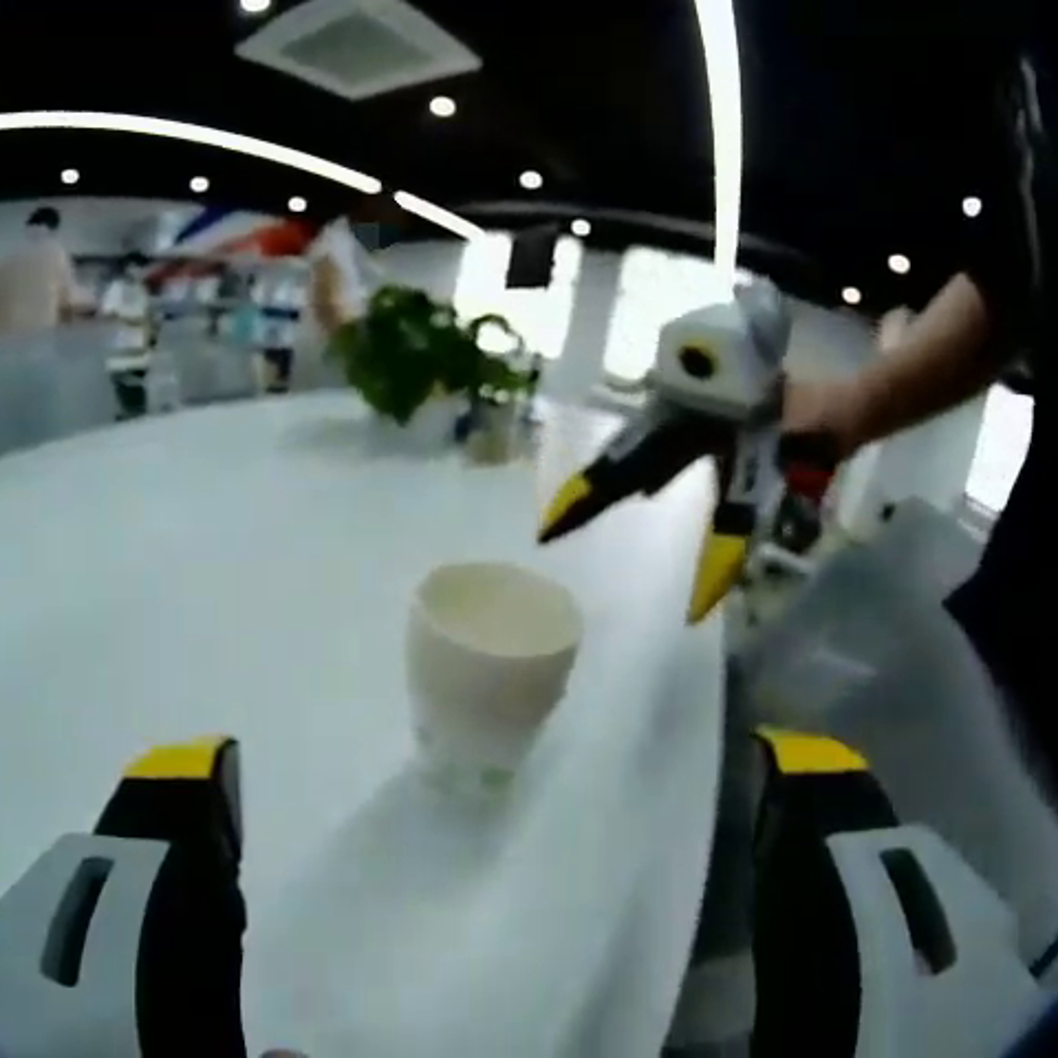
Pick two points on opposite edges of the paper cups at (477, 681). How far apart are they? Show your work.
True span ≈ 9.7 cm
Opposite edges: (450, 763), (515, 566)
Apparent span = √((515 - 450)² + (763 - 566)²) = 207 px
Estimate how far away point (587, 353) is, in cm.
487.3
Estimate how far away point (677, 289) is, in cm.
426.8
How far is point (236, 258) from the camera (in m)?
4.129
